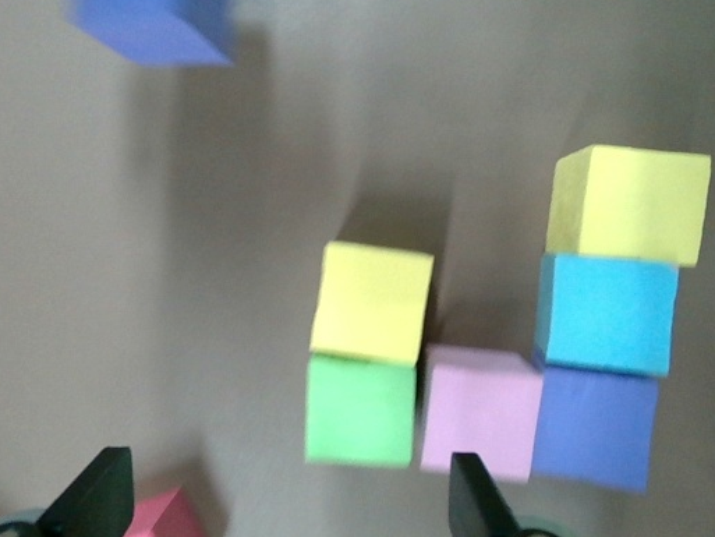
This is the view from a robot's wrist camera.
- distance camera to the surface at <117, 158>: 36.2cm
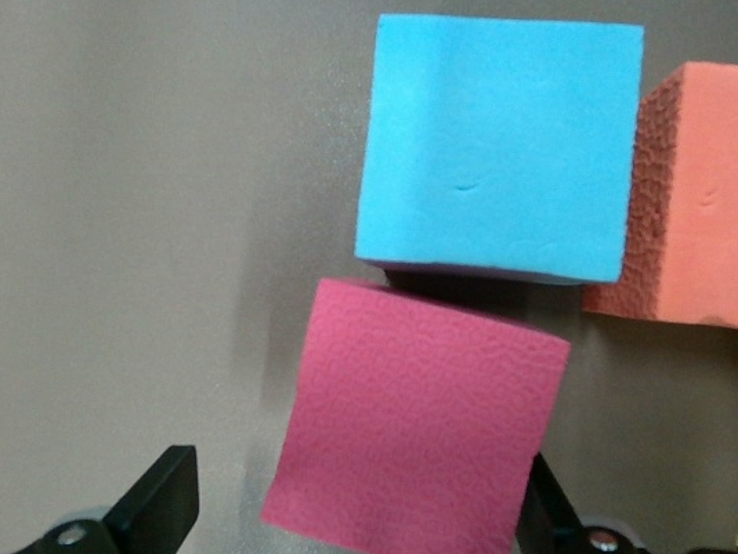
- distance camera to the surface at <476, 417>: 12.0cm
